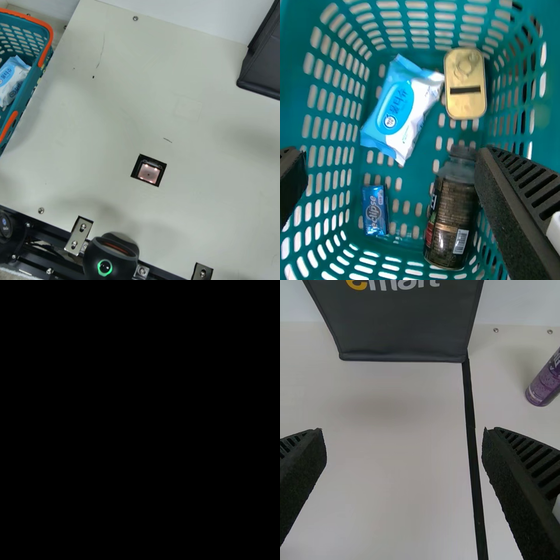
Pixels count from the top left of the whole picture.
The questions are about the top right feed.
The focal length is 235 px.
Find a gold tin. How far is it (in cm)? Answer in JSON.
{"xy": [465, 103], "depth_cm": 32.6}
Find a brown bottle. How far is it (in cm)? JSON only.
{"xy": [451, 226], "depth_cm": 30.1}
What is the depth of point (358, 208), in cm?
38.4
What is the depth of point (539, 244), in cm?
6.3
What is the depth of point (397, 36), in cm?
33.7
